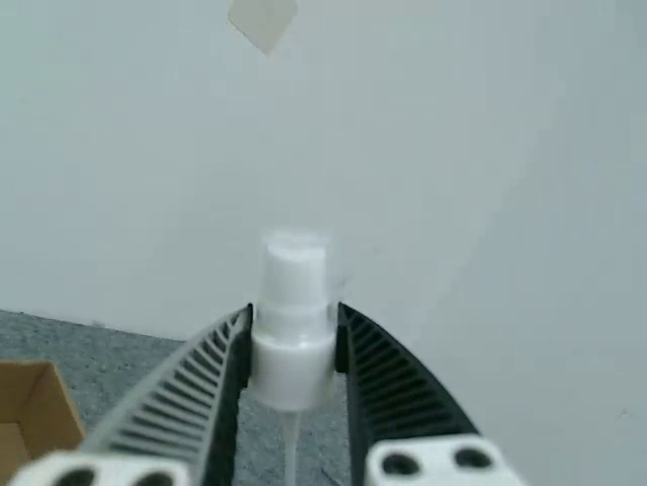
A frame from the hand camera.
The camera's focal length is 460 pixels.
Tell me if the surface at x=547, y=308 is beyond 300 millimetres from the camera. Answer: Yes
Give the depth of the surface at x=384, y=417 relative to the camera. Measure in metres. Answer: About 0.087 metres from the camera.
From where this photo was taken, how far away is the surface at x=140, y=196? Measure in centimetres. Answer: Approximately 54.0 centimetres.
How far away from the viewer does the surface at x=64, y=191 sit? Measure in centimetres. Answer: Roughly 50.8 centimetres from the viewpoint.
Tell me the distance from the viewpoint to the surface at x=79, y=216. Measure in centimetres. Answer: Estimated at 52.5 centimetres.
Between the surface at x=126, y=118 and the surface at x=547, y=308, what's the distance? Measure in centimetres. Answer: Somewhere around 63.7 centimetres.
